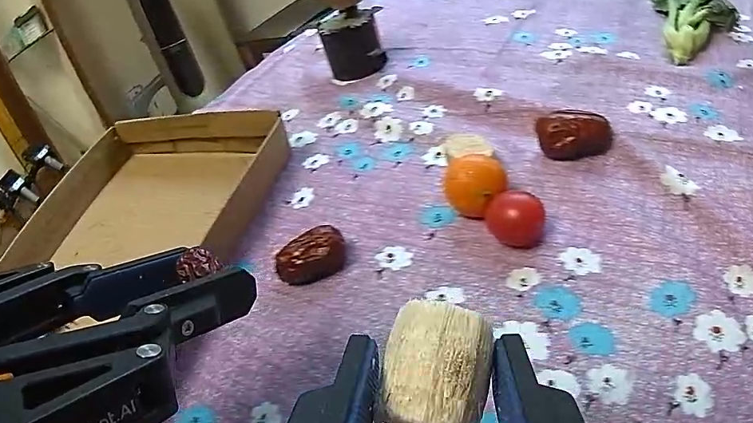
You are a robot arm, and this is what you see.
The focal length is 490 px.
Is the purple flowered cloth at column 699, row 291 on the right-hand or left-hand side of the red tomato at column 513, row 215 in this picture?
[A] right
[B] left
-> [A] right
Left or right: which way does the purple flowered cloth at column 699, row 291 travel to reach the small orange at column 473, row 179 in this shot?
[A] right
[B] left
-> [B] left
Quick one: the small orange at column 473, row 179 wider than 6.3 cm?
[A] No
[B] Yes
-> [A] No
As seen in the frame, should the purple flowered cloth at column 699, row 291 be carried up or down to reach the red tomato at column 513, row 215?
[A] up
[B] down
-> [A] up
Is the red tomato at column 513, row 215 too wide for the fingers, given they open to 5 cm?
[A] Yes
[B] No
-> [B] No
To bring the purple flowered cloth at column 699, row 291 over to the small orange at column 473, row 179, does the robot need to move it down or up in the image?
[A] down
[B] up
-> [B] up
